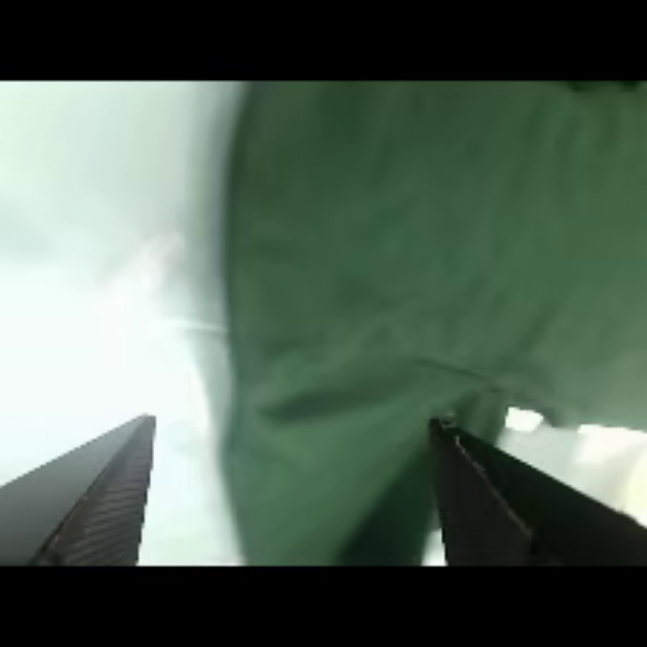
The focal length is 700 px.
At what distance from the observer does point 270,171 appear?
0.202 meters

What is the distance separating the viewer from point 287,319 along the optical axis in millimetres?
241

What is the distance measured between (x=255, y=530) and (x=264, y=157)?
171mm

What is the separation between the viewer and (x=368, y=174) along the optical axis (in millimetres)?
226

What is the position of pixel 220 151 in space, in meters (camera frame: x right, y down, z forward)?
(-0.022, -0.050, 0.189)

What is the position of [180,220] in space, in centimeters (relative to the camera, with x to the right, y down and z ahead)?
(-3.4, -3.2, 19.4)

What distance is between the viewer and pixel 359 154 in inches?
8.63

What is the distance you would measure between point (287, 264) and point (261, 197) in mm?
28

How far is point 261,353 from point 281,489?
0.081m

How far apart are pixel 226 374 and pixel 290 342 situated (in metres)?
0.026

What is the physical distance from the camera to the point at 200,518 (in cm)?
27.4

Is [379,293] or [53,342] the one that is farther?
[379,293]

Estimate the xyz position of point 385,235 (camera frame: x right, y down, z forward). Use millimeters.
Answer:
(30, -36, 248)

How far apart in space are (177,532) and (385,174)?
0.514 ft

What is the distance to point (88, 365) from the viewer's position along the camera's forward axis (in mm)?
202

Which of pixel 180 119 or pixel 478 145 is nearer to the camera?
pixel 180 119

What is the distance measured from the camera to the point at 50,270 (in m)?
0.179

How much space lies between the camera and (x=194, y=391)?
0.768 feet

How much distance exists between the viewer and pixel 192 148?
184mm

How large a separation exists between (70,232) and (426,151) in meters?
0.123
